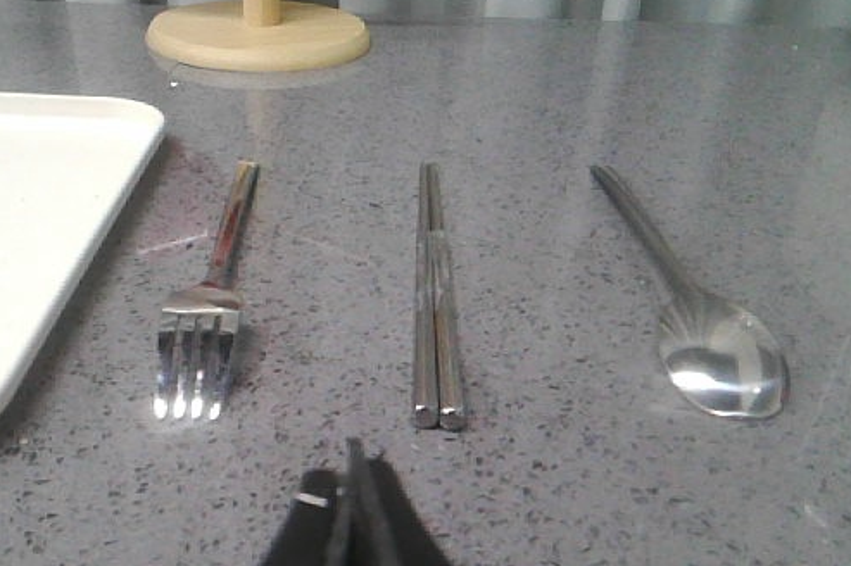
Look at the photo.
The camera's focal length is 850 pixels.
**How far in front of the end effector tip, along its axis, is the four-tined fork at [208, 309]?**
About 13.7 cm along the axis.

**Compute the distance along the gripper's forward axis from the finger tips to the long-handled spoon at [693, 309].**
Around 17.5 cm to go.

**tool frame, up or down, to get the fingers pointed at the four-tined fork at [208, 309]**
In the gripper's own frame, the vertical direction toward the four-tined fork at [208, 309] is down.

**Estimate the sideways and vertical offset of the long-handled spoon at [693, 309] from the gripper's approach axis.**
Go 11.7 cm to the right and 3.5 cm down.

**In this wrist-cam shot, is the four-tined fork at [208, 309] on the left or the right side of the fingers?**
For the four-tined fork at [208, 309], it's left.

